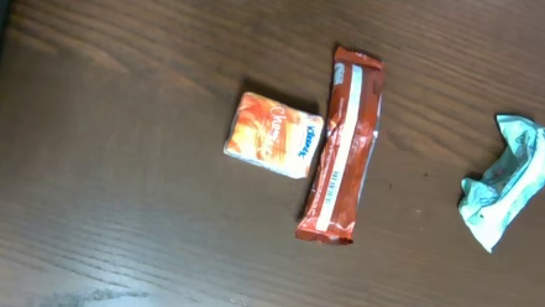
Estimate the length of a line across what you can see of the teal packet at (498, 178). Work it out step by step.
Physical span ≈ 11.1 cm
Edges: (464, 219), (542, 128)
Apparent span = sqrt((542 - 464)^2 + (219 - 128)^2) = 120 px
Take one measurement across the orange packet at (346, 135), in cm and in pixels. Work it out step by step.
Physical span ≈ 17.1 cm
Edges: (324, 241), (364, 55)
Apparent span = sqrt((364 - 324)^2 + (241 - 55)^2) = 190 px
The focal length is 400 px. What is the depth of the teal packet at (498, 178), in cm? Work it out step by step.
Depth = focal length * physical span / apparent span = 400 * 11.1 / 120 = 37.0 cm
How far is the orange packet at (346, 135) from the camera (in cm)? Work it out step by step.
Depth = focal length * physical span / apparent span = 400 * 17.1 / 190 = 36.0 cm
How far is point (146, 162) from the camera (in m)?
0.35
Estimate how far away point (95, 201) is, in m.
0.35
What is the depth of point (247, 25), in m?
0.35
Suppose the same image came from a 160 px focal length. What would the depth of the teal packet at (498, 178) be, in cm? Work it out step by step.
Depth = focal length * physical span / apparent span = 160 * 11.1 / 120 = 14.8 cm
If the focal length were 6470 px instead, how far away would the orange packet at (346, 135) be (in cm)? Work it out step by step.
Depth = focal length * physical span / apparent span = 6470 * 17.1 / 190 = 582.3 cm
